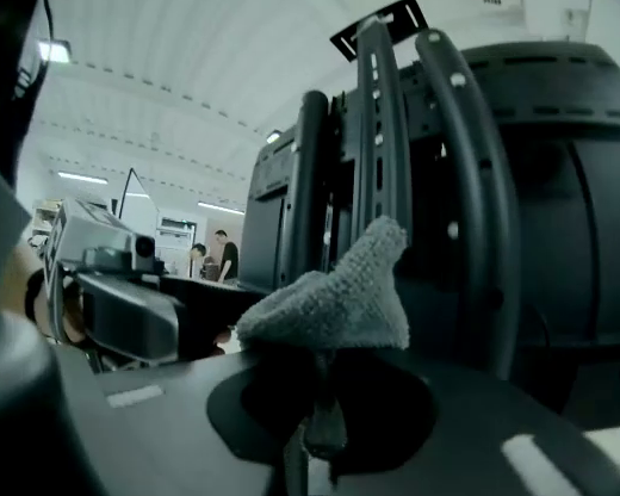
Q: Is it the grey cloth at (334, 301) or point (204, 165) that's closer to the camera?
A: The grey cloth at (334, 301).
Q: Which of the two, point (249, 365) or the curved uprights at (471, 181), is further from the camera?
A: The curved uprights at (471, 181).
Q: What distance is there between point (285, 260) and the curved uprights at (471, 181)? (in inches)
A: 8.3in.
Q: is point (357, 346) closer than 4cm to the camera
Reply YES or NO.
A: NO.
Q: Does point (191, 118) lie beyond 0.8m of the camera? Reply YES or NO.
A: YES.
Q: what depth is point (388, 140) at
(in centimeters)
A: 19.2cm.
